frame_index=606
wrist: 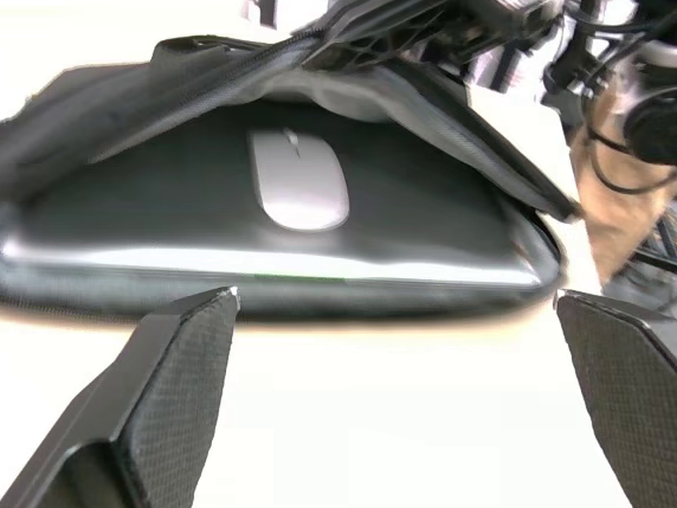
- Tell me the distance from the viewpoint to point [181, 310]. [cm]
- Somewhere near 8.3 cm.
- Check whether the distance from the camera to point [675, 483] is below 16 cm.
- yes
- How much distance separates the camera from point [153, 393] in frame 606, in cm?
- Estimated at 6.4 cm.
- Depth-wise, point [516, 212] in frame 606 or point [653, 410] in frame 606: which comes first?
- Point [653, 410] in frame 606 is closer.
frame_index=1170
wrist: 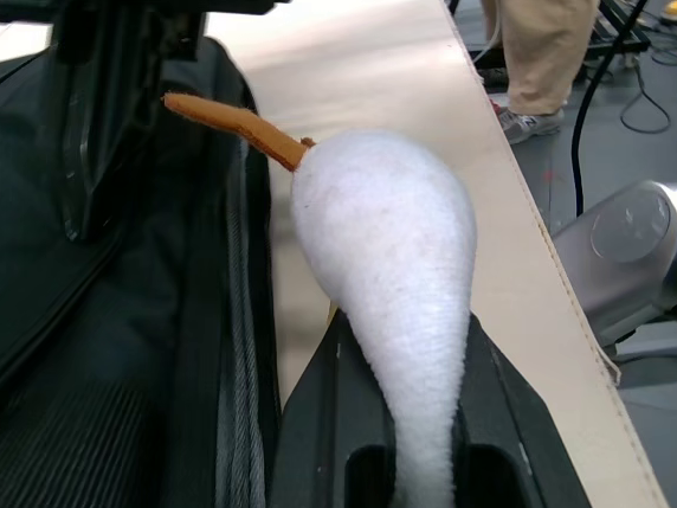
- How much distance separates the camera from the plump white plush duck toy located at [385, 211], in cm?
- The camera is 7.1 cm from the plump white plush duck toy located at [385, 211].
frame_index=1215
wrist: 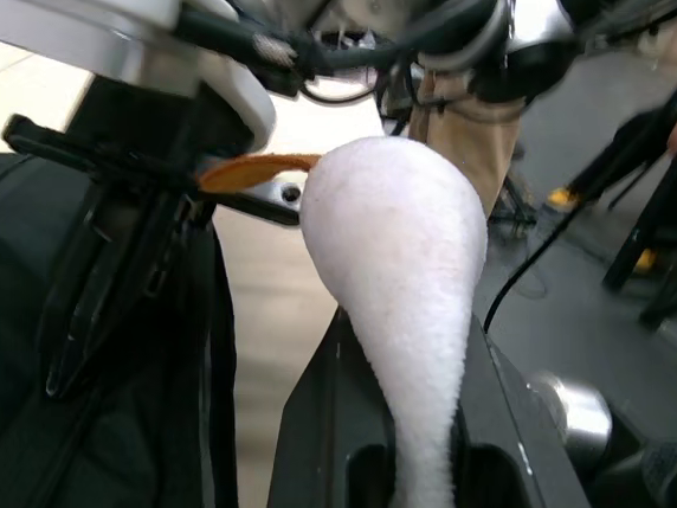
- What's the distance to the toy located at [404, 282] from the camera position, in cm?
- The depth is 6.2 cm.
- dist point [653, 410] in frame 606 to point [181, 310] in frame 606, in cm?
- Looks like 7.8 cm.
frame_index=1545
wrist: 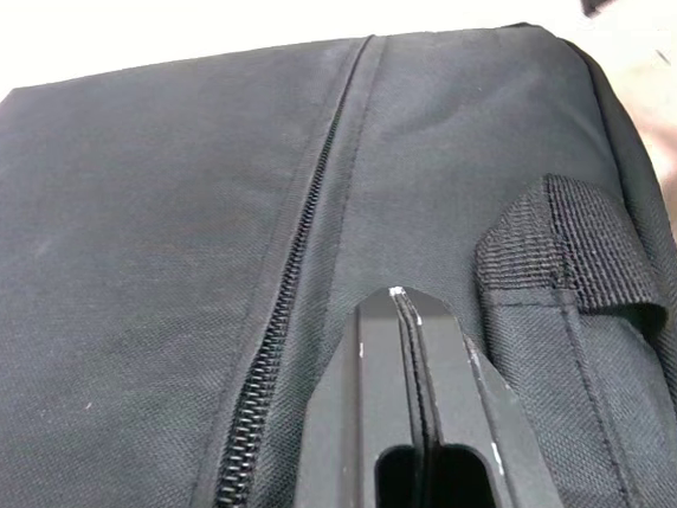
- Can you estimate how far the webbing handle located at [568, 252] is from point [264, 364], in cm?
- Roughly 7.0 cm in a straight line.
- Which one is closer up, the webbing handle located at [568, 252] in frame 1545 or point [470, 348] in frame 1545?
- Point [470, 348] in frame 1545, I think.
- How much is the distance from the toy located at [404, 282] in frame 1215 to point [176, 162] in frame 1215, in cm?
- My estimate is 10.1 cm.
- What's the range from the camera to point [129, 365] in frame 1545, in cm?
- 10.5 cm.
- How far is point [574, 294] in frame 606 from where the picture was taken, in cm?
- Approximately 9.6 cm.
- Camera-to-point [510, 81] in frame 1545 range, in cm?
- Estimated at 16.1 cm.
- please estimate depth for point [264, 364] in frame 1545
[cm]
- Roughly 9.3 cm from the viewpoint.
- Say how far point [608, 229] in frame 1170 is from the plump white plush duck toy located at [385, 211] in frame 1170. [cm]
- Approximately 32.2 cm.
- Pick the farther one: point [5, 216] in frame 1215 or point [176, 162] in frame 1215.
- Probably point [5, 216] in frame 1215.
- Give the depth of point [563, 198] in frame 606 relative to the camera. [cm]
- 26.9 cm.
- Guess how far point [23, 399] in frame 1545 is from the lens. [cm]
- The camera is 10.7 cm from point [23, 399] in frame 1545.
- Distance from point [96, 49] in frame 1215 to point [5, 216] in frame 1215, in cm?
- About 11.5 cm.
